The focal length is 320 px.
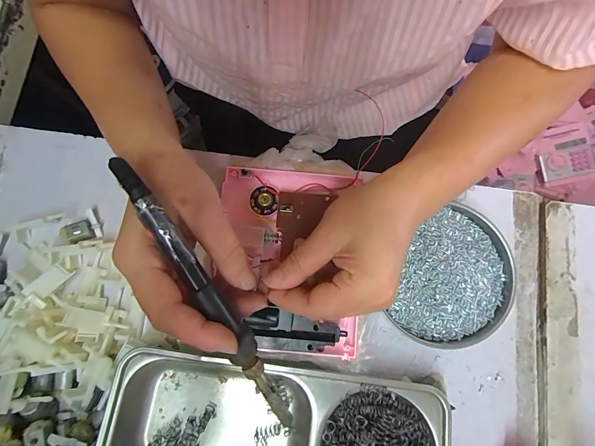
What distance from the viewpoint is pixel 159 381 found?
0.961ft

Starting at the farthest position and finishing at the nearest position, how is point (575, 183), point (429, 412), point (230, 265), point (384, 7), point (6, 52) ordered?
1. point (575, 183)
2. point (6, 52)
3. point (429, 412)
4. point (384, 7)
5. point (230, 265)

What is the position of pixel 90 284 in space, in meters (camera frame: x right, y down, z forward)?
(-0.208, 0.062, 0.317)

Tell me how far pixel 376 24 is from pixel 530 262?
279 mm

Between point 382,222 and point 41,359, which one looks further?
point 41,359

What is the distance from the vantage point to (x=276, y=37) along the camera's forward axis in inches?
9.26

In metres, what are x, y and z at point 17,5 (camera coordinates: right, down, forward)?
(-0.331, -0.258, 0.373)

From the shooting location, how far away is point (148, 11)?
11.72 inches

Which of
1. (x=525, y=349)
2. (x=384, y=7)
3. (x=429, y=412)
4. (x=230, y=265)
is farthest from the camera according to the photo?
(x=525, y=349)

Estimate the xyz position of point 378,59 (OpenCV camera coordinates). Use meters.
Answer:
(0.064, -0.129, 0.248)

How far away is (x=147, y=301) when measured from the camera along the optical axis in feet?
0.556

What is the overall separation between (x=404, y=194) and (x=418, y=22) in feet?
0.408

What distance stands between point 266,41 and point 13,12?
0.354 meters

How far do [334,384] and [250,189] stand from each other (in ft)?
0.622

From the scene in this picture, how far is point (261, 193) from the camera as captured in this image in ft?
0.982

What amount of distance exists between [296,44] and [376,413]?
306 millimetres

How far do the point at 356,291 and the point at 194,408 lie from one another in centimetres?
21.0

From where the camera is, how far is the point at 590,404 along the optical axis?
29.2cm

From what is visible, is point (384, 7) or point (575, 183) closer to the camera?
point (384, 7)

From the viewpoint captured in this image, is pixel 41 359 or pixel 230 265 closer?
pixel 230 265

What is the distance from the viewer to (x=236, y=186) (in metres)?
0.297

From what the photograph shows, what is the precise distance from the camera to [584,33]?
216mm

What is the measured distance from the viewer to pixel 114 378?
0.265 metres
